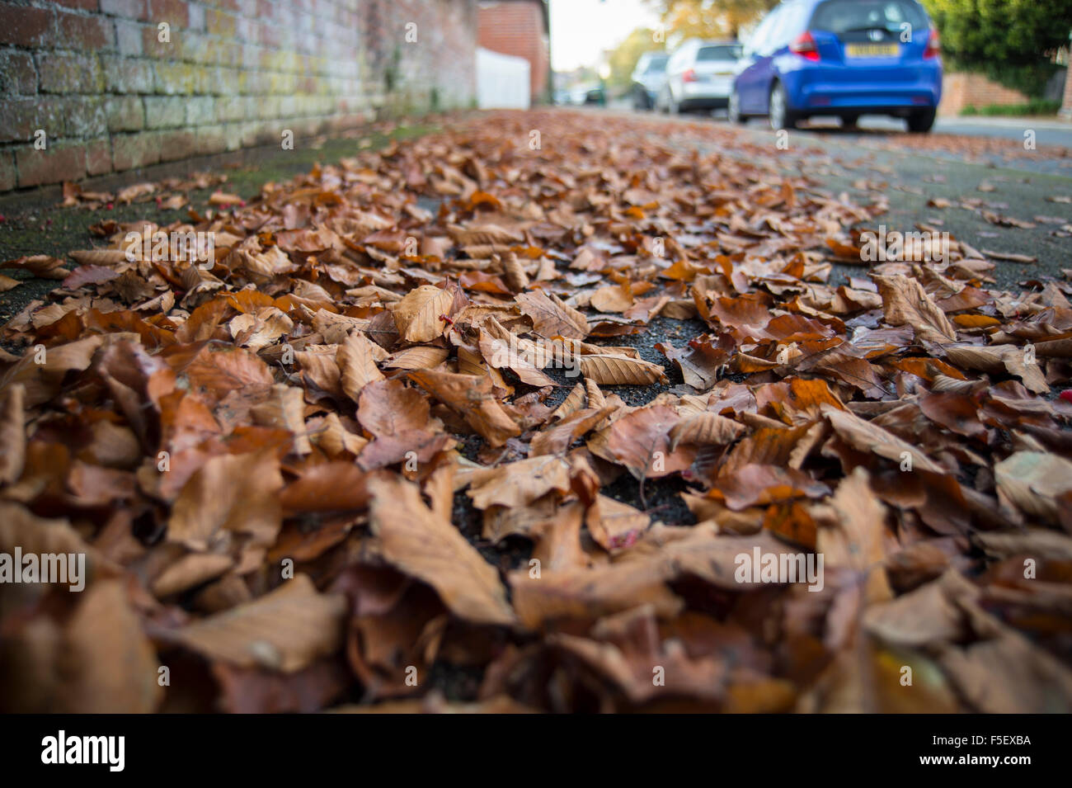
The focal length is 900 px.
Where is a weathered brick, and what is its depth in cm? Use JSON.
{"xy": [50, 164], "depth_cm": 180.6}
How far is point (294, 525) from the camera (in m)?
0.915
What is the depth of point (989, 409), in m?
1.087
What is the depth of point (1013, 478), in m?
0.964
